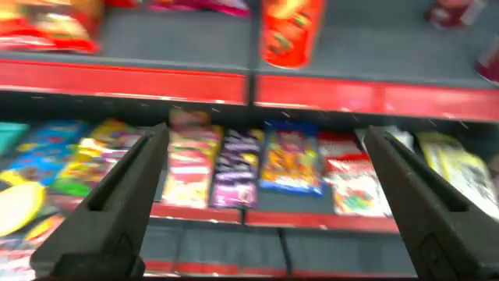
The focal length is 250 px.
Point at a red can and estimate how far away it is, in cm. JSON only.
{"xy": [290, 31], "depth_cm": 29.3}
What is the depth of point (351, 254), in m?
0.981
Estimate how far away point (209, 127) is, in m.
0.774
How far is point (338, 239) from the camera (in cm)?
100.6
